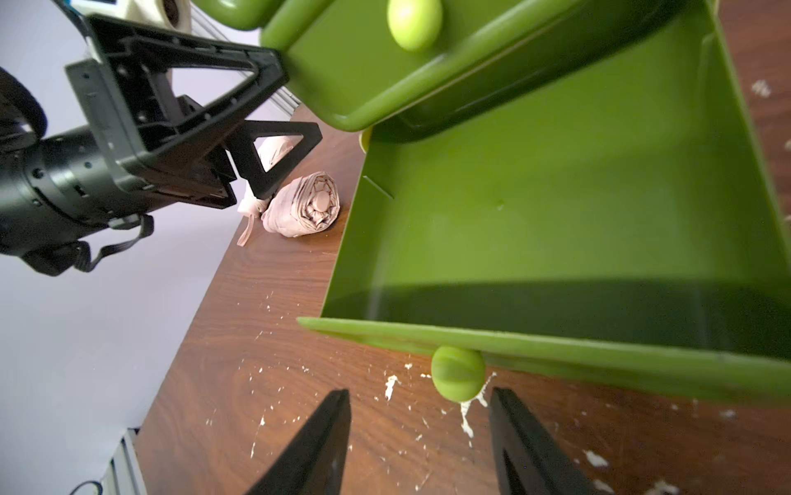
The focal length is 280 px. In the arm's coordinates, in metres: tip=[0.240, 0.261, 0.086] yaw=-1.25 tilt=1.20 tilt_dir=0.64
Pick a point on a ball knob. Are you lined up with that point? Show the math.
Ball knob: at (457, 373)
Spot straight below the gripper: (494, 424)
Offset right in the picture ≈ 0.009 m (measured in the arm's xy plane; from this camera angle, the point appears left of the landing spot)
Offset up in the picture ≈ 0.012 m
Picture right, in the arm's axes = (cos(yaw), sin(yaw)) = (cos(-1.25), sin(-1.25)) = (0.315, -0.949)
Picture up, in the arm's axes = (-sin(yaw), cos(yaw)) = (0.949, 0.315)
Move = offset right × picture right + offset up × picture up = 0.009 × (0.315, -0.949) + 0.012 × (0.949, 0.315) = (0.014, -0.005) m
Goal = tip + move = (0.240, 0.261) + (0.014, -0.005) = (0.254, 0.256) m
Distance to move = √(0.014² + (-0.005)²) = 0.015 m
Lined up (within 0.02 m)? 0.015 < 0.02, so yes
